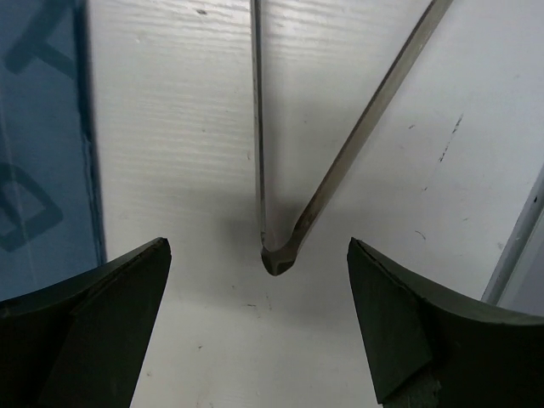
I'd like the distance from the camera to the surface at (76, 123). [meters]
approx. 0.179 meters
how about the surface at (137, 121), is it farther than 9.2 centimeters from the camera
yep
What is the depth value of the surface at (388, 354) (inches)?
approx. 3.9 inches
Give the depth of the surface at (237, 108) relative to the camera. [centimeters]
approx. 17.4 centimeters
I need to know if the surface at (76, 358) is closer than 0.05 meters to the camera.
nope
